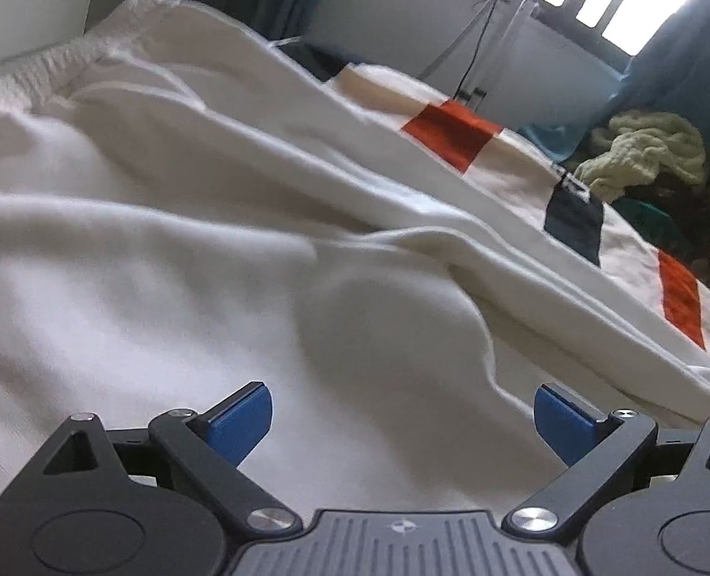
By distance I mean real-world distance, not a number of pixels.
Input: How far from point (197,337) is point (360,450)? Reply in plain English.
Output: It's about 3.5 in.
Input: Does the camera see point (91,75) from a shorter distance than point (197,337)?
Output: No
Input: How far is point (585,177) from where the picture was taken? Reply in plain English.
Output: It's about 45.4 in away.
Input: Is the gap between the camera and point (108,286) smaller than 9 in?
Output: Yes
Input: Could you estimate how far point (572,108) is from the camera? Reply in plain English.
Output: Estimated at 55.8 in.
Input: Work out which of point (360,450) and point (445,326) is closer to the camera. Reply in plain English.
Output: Point (360,450), it seems.
